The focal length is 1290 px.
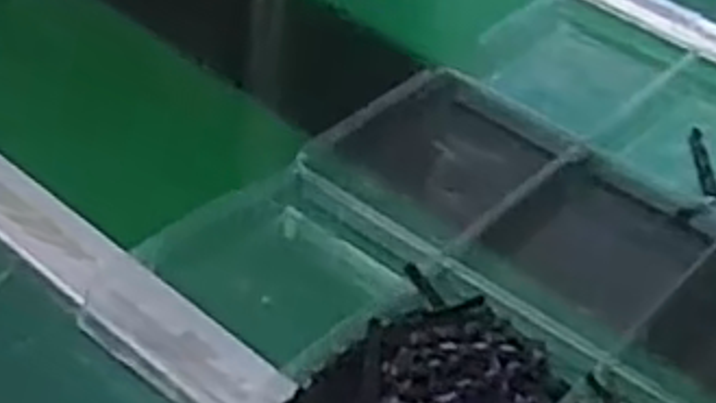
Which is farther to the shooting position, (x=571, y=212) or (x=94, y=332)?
(x=571, y=212)

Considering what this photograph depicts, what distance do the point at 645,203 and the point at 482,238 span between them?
4.38 inches

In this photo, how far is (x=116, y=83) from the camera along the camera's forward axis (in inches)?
33.99

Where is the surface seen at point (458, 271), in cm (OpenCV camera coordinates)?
(5.0, 3.5, 64.6)

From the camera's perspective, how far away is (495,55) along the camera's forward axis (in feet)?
2.637

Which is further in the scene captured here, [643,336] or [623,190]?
[623,190]

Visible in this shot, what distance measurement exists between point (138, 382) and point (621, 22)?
0.422 m

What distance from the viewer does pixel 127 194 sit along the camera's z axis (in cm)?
88.0

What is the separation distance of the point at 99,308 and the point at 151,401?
2.16 inches

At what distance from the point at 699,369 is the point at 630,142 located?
0.180 m

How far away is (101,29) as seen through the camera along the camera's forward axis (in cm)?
84.8

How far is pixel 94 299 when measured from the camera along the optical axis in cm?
60.6

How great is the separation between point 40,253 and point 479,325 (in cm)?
21.8

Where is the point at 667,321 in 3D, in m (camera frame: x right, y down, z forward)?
(0.154, 0.060, 0.648)

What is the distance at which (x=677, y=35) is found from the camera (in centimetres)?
85.2

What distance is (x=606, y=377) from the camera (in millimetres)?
606

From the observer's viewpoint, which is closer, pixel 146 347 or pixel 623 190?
pixel 146 347

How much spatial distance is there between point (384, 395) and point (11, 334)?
0.175m

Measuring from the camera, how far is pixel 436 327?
1.991 ft

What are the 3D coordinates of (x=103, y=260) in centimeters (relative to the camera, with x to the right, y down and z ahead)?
(-12.6, 2.9, 63.8)

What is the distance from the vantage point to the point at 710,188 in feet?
2.454
